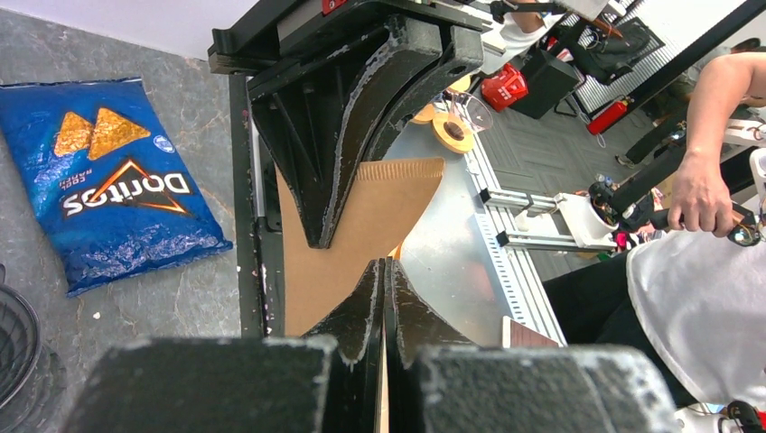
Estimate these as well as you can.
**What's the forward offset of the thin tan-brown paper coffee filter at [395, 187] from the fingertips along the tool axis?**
3.6 centimetres

